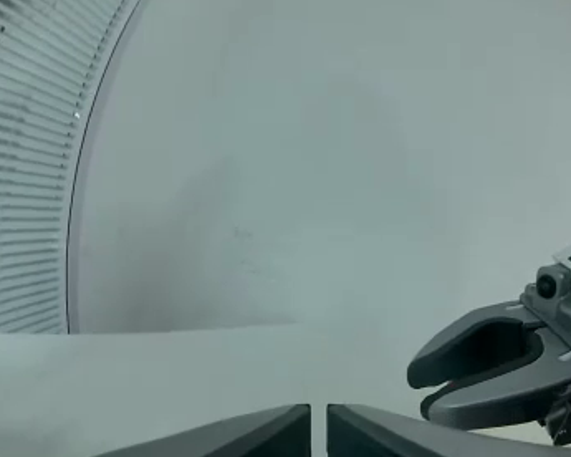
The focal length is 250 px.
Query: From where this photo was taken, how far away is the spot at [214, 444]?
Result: 5.6 cm.
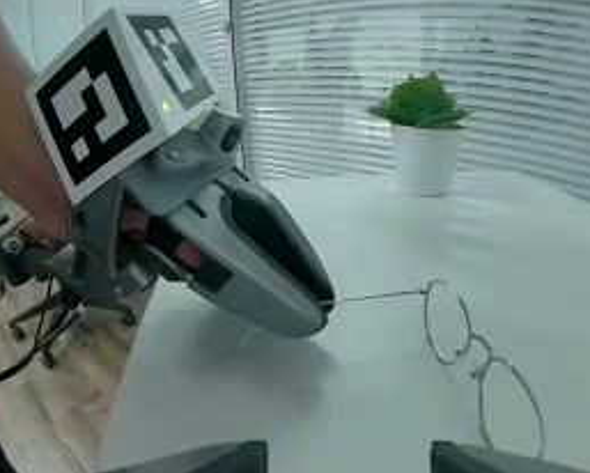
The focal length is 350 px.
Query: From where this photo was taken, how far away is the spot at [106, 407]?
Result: 112.9 cm.
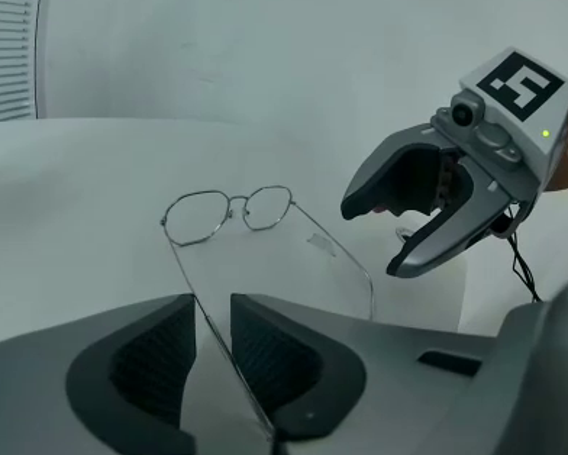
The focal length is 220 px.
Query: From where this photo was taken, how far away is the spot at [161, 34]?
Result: 46.2 cm.
